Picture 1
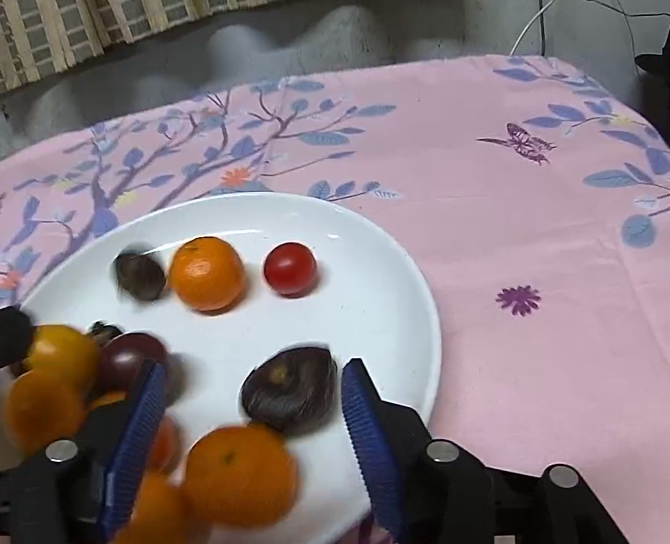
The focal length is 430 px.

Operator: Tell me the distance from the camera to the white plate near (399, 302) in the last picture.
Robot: About 0.214 metres
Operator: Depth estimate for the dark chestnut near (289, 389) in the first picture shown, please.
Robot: About 0.174 metres
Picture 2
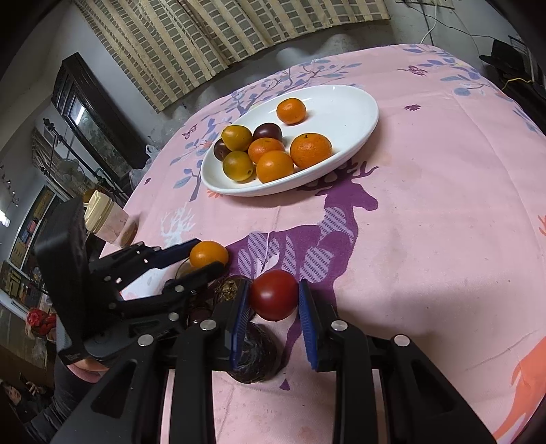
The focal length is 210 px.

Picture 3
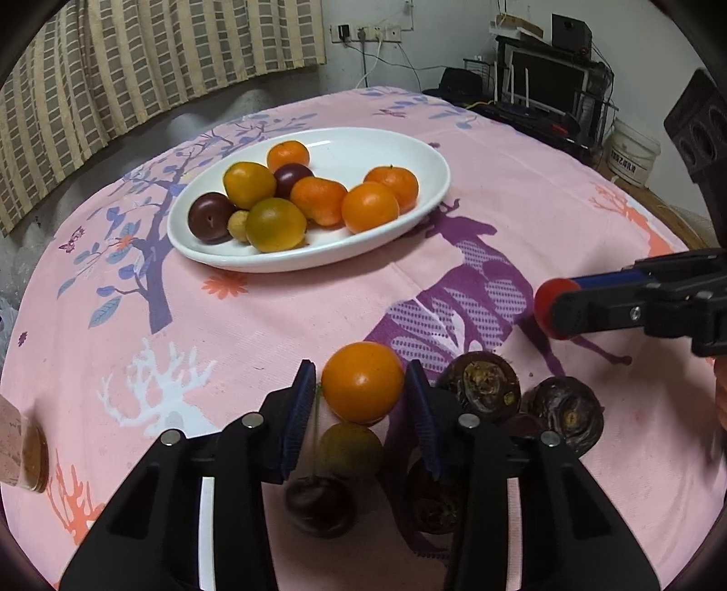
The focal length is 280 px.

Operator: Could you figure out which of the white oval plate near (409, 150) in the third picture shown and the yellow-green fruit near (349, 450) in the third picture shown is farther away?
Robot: The white oval plate
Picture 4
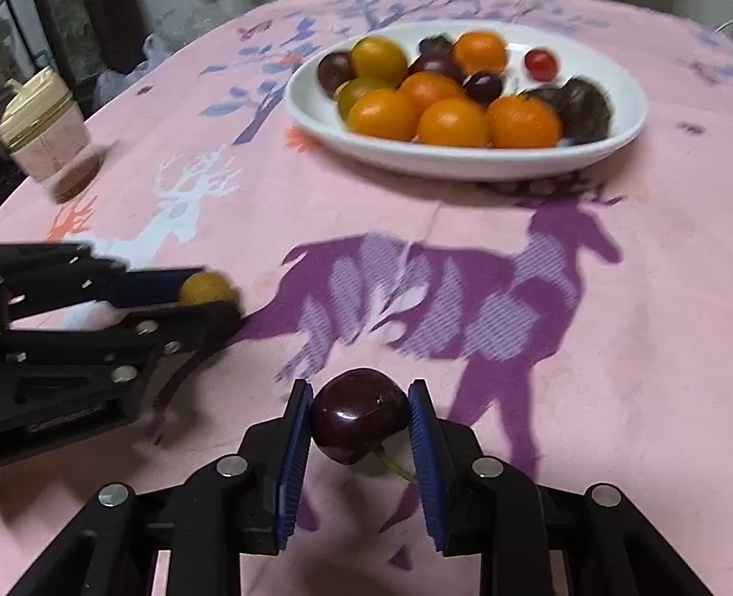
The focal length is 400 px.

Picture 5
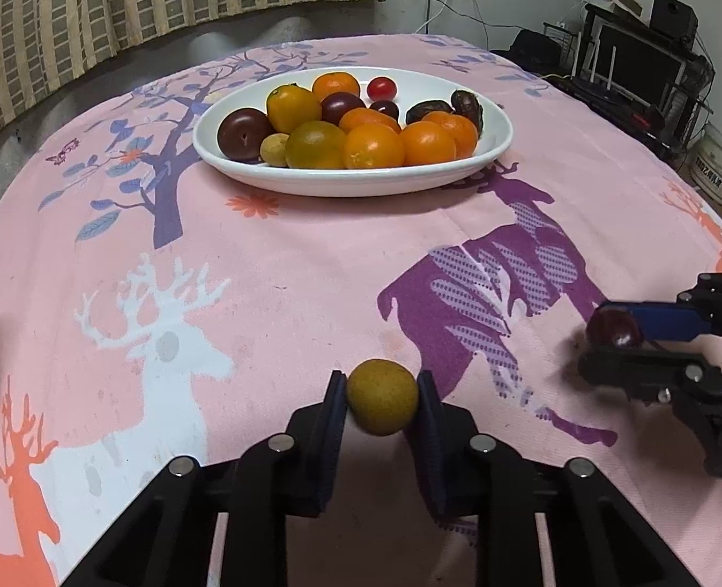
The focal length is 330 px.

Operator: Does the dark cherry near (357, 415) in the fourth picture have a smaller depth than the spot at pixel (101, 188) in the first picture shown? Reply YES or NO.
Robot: YES
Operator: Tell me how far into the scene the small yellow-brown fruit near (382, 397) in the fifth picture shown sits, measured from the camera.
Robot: About 0.106 metres
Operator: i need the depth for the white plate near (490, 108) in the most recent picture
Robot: About 0.246 metres
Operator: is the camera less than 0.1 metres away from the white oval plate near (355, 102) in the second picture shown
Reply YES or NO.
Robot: NO
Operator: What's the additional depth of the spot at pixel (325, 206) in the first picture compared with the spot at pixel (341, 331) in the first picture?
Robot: About 0.042 metres
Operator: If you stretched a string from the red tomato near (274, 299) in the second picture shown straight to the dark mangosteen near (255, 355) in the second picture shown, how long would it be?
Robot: About 0.049 metres
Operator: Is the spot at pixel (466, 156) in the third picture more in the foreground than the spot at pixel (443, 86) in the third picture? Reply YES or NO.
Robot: YES
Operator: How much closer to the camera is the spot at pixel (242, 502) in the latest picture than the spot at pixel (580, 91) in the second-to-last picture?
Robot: 0.123 metres
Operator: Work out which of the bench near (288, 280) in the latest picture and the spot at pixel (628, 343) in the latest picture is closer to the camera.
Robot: The spot at pixel (628, 343) in the latest picture
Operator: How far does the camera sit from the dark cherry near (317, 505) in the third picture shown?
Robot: About 0.082 metres
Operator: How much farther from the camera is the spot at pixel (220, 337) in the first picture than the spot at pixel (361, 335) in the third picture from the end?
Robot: 0.082 metres
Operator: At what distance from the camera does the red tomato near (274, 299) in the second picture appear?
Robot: About 0.109 metres
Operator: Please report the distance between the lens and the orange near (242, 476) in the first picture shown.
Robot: About 0.137 metres
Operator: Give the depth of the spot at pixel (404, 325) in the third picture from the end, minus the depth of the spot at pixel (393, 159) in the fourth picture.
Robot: -0.034 metres
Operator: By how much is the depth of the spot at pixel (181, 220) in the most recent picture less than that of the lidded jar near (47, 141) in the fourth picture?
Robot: 0.064 metres
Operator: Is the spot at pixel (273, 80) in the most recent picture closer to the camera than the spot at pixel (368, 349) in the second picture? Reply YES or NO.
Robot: NO
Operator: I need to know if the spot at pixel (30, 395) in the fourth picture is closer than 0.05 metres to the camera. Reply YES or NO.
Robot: NO
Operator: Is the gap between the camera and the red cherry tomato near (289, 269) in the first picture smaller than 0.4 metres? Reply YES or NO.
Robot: YES
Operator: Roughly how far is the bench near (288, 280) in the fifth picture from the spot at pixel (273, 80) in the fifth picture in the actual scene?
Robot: About 0.259 metres
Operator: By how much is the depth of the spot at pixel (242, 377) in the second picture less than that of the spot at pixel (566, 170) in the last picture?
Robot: 0.119 metres
